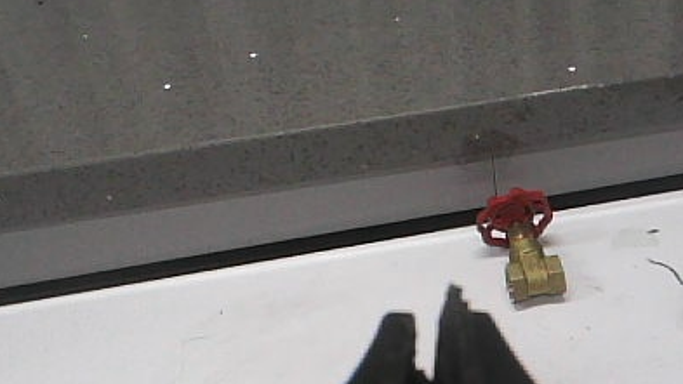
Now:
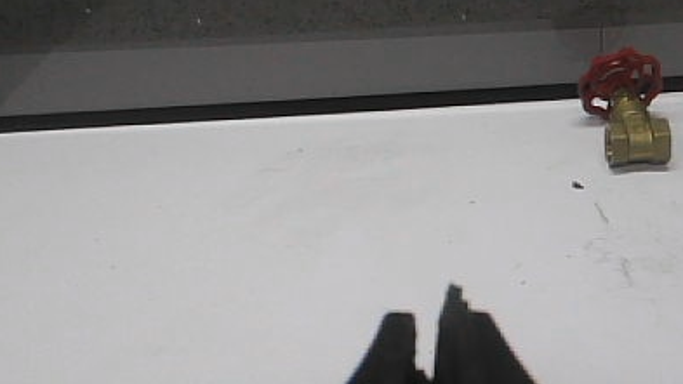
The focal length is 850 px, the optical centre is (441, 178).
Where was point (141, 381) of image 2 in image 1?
out of view
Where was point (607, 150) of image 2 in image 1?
[508, 286]
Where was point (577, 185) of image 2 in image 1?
hidden
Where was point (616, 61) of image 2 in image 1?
[508, 201]
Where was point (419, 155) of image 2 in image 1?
[336, 306]
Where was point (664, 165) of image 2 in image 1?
[561, 297]
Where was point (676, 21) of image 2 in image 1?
[559, 151]
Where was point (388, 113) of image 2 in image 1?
[302, 259]
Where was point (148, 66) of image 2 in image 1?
[63, 241]
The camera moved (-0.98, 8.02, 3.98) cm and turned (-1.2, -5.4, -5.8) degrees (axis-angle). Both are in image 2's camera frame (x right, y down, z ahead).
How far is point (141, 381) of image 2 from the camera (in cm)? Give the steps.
Match in image 1: out of view, so can't triangulate
Estimated depth ~ 35.8 cm
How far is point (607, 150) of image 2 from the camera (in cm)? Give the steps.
Match in image 1: (508, 286)
Lens distortion: small
With the camera's turn undone = (508, 286) rotated by (1.2, 5.4, 5.8) degrees = (579, 279)
Disparity in y = 279 - 150 = 129 px
Pixels from centre = 279 - 178 = 101 px
Depth = (focal length * move down - pixels from centre * move ahead) / disparity = (850 * 8.02 - 101 * 3.98) / 129 = (6817 - 401.98) / 129 = 6415.02 / 129 = 49.7 cm
